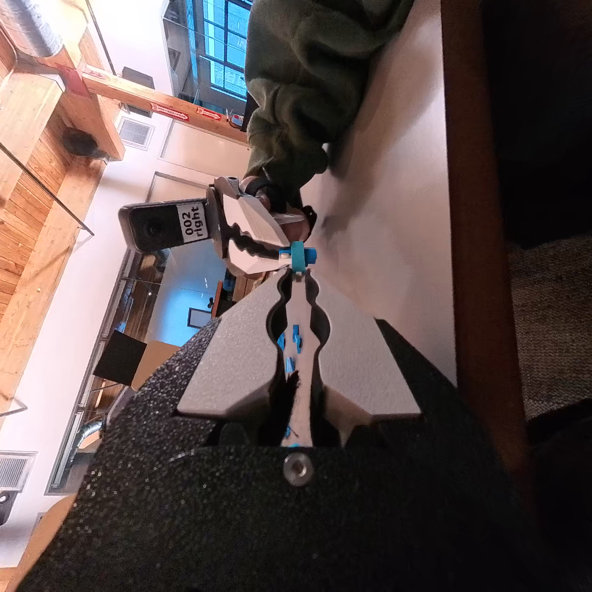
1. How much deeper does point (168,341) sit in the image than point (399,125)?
3647 millimetres.
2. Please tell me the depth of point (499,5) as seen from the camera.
178 millimetres.
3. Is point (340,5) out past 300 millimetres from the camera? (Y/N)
N.
